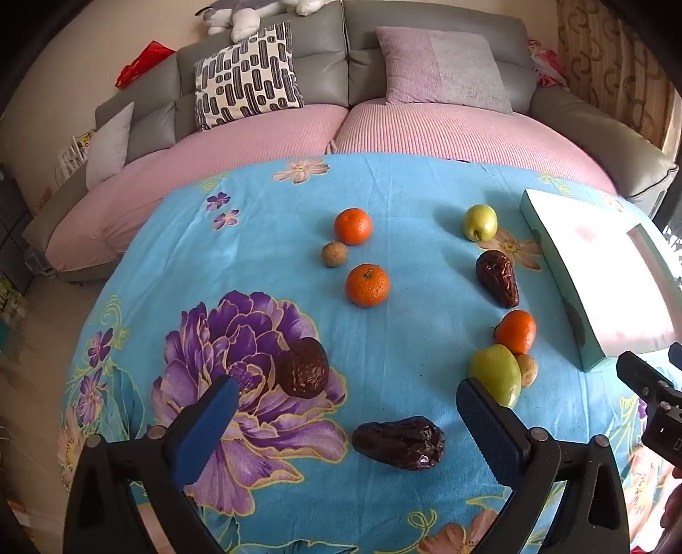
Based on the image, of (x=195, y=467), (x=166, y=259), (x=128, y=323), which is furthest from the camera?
(x=166, y=259)

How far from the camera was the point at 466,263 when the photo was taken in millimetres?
236

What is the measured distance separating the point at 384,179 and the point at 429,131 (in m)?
0.242

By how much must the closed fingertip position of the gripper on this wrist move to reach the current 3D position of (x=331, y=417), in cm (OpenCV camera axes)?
(-0.9, 4.6, 3.7)

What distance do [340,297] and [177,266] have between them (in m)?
0.212

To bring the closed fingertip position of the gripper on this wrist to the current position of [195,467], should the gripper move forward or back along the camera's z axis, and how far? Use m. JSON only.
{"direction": "back", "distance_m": 0.067}

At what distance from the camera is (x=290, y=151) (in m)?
0.469

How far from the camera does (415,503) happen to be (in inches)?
4.90

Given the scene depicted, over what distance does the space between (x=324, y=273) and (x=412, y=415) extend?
0.147m

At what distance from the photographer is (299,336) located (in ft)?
0.675

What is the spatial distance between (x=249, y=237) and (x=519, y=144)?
0.565 metres

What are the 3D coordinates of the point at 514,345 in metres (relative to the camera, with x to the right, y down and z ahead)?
(0.125, 0.033, 0.163)

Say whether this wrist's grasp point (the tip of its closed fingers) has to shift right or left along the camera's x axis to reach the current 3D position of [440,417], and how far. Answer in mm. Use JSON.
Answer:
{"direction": "right", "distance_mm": 66}

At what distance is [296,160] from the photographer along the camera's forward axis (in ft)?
1.274

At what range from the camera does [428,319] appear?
0.668 ft

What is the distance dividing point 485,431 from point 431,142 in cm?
50.2

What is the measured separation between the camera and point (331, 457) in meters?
0.151

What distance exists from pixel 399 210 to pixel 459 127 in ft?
1.200

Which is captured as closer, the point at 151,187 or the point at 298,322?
the point at 298,322

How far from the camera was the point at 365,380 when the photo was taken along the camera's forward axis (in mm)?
181

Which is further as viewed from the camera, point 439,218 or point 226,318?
point 439,218

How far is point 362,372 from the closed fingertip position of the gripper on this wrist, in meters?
0.058

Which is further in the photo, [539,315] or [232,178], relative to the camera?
[232,178]

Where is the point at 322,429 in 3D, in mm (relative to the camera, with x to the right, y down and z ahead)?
(-15, 88, 163)

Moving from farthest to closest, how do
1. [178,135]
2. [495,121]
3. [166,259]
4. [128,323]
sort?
[178,135], [495,121], [166,259], [128,323]

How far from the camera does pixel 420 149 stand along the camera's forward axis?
0.418 m

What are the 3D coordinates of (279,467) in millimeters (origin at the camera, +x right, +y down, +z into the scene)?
(-44, 113, 147)
